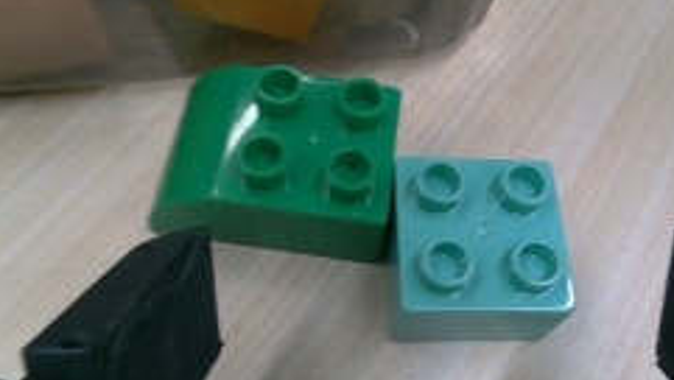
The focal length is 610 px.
Are the camera and the green brick at [283, 160] separated by more than 270 mm?
=> Nope.
farther from camera: point [482, 275] than point [339, 15]?
=> Nope.
From this vantage point, how far off is point [74, 12]? Use millimetres. Reply in plain English.
=> From the viewpoint of this photo, point [74, 12] is 124 mm away.
